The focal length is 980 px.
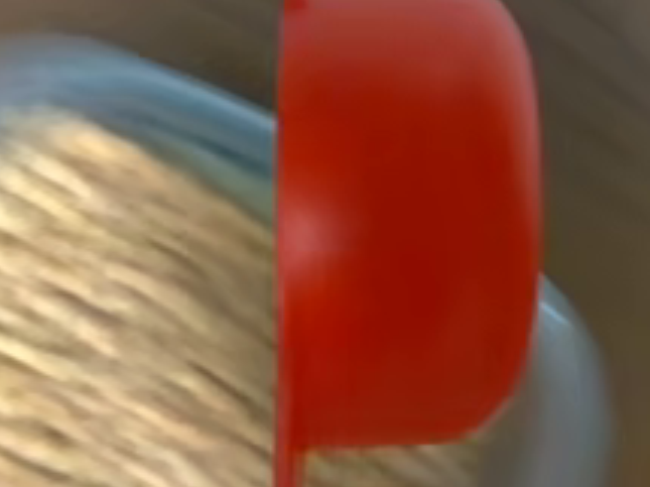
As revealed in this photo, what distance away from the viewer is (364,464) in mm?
237

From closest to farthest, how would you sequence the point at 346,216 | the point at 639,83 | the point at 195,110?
the point at 346,216 < the point at 195,110 < the point at 639,83

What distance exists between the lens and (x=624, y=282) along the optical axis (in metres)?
0.332

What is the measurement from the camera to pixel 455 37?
11.3 cm

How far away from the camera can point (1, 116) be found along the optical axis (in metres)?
0.196

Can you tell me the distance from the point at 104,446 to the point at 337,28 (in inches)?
5.05

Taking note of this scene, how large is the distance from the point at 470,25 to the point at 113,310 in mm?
122

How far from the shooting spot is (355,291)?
10.5 centimetres

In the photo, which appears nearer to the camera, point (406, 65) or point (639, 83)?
point (406, 65)

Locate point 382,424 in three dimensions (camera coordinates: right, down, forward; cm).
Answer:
(0.6, 2.1, 11.1)

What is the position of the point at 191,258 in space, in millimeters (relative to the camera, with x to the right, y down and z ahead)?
(-30, 4, 221)

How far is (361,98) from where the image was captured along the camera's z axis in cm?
10.7

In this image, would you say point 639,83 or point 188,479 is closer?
point 188,479

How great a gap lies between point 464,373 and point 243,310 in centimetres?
12.2

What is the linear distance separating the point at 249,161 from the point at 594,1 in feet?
0.599

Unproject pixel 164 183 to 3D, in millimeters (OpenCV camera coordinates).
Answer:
(-36, -13, 219)

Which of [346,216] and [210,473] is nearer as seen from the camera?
[346,216]

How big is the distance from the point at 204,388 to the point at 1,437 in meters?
0.047

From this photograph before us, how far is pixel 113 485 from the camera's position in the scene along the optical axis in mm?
209

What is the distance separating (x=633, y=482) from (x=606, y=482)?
1.0 centimetres

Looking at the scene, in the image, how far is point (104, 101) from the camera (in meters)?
0.206

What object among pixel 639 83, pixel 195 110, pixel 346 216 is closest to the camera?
pixel 346 216

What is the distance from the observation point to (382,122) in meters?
0.107
